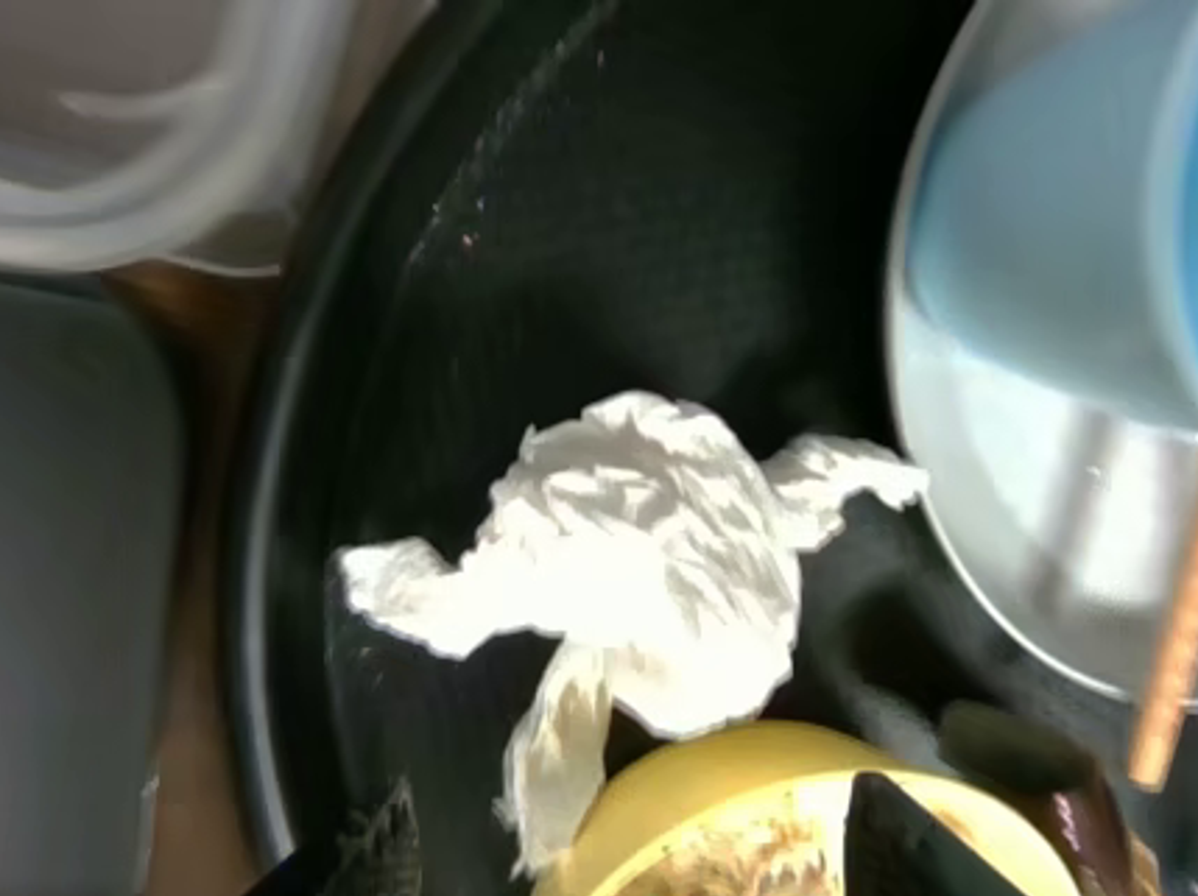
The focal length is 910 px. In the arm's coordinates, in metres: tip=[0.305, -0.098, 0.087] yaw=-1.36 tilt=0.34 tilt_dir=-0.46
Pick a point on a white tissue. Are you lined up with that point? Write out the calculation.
White tissue: pixel (646, 531)
Going straight down, the gripper lands at: (556, 639)
Offset right in the picture ~ 0.015 m
Offset up in the picture ~ 0.018 m
Picture right, in the arm's axes = (cos(yaw), sin(yaw)) = (cos(-1.36), sin(-1.36)) = (0.209, -0.978)
Picture up, in the arm's axes = (-sin(yaw), cos(yaw)) = (0.978, 0.209)
Move = offset right * picture right + offset up * picture up = 0.015 * (0.209, -0.978) + 0.018 * (0.978, 0.209) = (0.021, -0.011) m
Goal = tip + move = (0.305, -0.098) + (0.021, -0.011) = (0.326, -0.109) m
Length of the move = sqrt(0.021**2 + (-0.011)**2) = 0.024 m
Lined up (within 0.02 m)? 0.024 >= 0.02, so no
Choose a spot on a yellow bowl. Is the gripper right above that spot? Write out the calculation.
Yellow bowl: pixel (763, 763)
Going straight down, the gripper lands at: (556, 639)
Offset right in the picture ~ 0.037 m
Offset up in the picture ~ -0.026 m
Picture right, in the arm's axes = (cos(yaw), sin(yaw)) = (cos(-1.36), sin(-1.36)) = (0.209, -0.978)
Picture up, in the arm's axes = (-sin(yaw), cos(yaw)) = (0.978, 0.209)
Move = offset right * picture right + offset up * picture up = 0.037 * (0.209, -0.978) + (-0.026) * (0.978, 0.209) = (-0.018, -0.042) m
Goal = tip + move = (0.305, -0.098) + (-0.018, -0.042) = (0.287, -0.140) m
Length of the move = sqrt((-0.018)**2 + (-0.042)**2) = 0.046 m
Lined up (within 0.02 m)? 0.046 >= 0.02, so no
